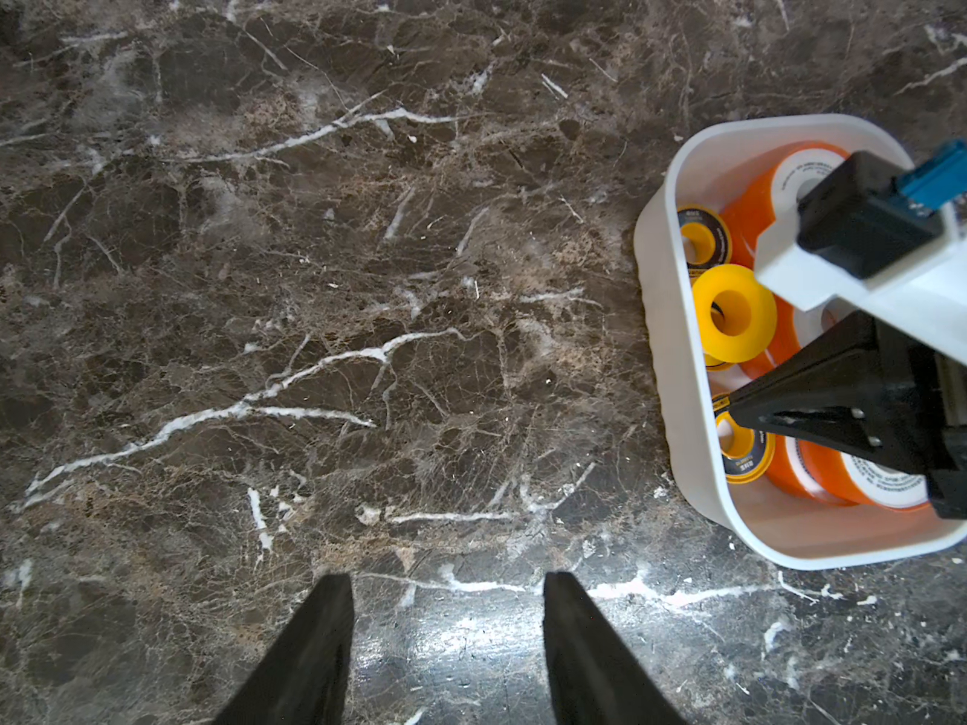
Prompt: Determine whether the solid yellow spool at column 735, row 312 is positioned to the right of the gripper in the frame.
Response: yes

Prompt: For alignment with the orange-rimmed white spool at column 874, row 483, what lateral step should the arm take?
Response: 25.1 centimeters to the right

Prompt: How far forward of the tool tip is the solid yellow spool at column 735, row 312, along the tool axis?
Response: approx. 18.5 centimeters

Prompt: How far ahead of the fingertips is the orange-rimmed white spool at column 874, row 483, measured along the gripper's pointing direction?
Response: approx. 11.8 centimeters

